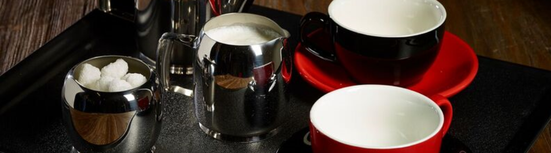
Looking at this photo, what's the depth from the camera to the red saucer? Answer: Around 0.996 meters.
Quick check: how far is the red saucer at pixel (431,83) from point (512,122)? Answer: Around 0.082 meters.
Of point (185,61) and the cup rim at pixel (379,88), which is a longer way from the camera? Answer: Point (185,61).
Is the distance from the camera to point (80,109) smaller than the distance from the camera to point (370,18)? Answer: Yes.
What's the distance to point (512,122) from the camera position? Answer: Around 0.946 meters.
